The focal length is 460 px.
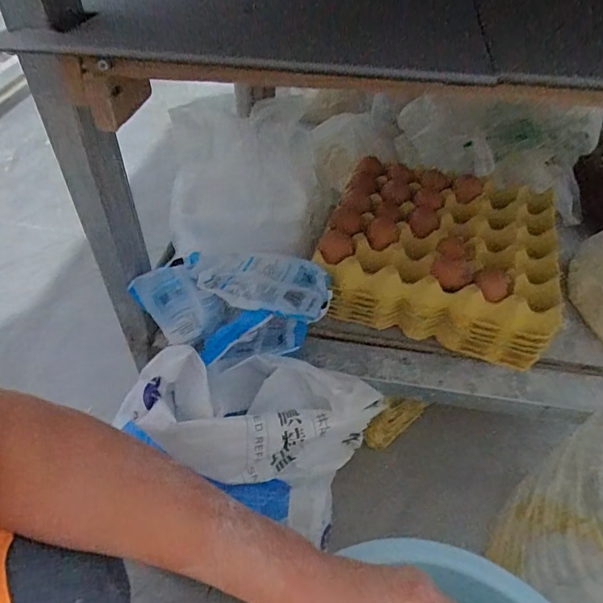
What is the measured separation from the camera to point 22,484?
27.5cm

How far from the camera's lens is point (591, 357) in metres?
0.640

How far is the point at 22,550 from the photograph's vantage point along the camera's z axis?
0.294 meters

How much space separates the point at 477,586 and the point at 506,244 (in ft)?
1.335

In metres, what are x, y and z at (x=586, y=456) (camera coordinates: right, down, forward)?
(0.278, 0.151, 0.462)

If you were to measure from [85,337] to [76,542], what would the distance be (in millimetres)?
750

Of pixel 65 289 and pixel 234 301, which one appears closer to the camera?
pixel 234 301

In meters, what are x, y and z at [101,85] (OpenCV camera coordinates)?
(-0.159, -0.172, 0.355)

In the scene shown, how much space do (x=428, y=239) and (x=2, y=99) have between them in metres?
1.780

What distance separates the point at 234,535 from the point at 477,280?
0.411 metres

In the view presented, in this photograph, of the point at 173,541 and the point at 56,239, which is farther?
the point at 56,239

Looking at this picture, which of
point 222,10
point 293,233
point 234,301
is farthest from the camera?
point 293,233

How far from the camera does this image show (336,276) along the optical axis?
57.6 cm

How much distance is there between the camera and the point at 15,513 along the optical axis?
283 mm

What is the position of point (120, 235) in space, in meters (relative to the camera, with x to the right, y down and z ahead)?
(-0.200, -0.073, 0.495)

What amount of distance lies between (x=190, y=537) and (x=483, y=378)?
17.43 inches

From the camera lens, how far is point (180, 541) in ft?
0.982

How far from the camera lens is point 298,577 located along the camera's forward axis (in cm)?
30.1

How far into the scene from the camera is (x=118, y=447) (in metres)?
0.317

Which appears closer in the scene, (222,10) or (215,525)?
(222,10)

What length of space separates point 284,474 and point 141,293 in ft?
0.920

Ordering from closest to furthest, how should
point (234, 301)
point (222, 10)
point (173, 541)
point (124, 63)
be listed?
point (222, 10) → point (173, 541) → point (124, 63) → point (234, 301)

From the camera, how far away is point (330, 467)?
1.969 ft
